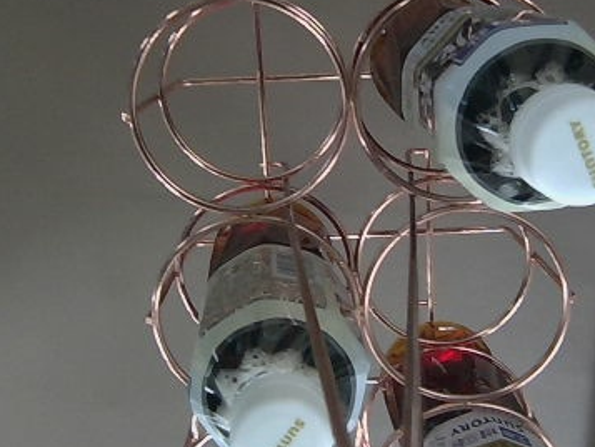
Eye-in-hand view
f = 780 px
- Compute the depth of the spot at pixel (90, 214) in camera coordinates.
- The spot at pixel (90, 214) sits 57.5 cm from the camera.
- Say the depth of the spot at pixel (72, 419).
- The camera is separated from the spot at pixel (72, 419) by 63.7 cm.
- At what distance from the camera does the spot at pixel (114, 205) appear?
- The z-distance from the camera to the spot at pixel (114, 205) is 57.1 cm.
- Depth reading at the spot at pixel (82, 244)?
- The spot at pixel (82, 244) is at a depth of 58.4 cm.
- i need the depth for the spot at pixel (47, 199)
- By my estimate, the spot at pixel (47, 199) is 57.6 cm from the camera.
